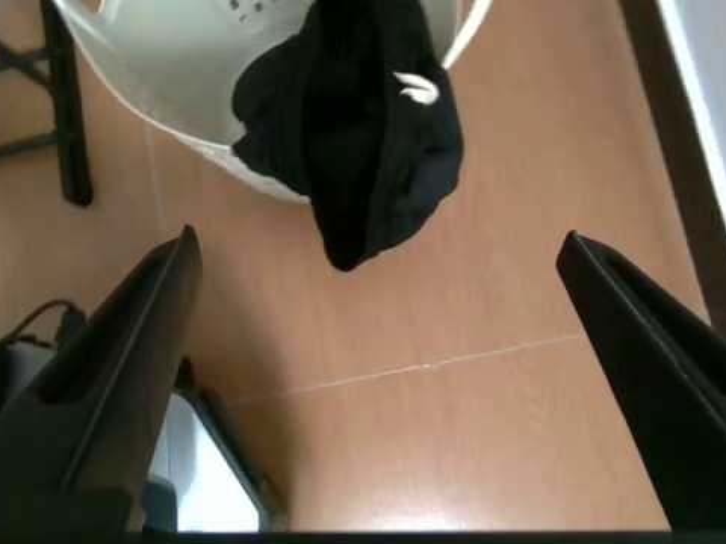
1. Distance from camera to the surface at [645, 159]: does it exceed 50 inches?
Nope
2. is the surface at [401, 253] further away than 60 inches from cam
Nope
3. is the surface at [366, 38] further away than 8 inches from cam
Yep
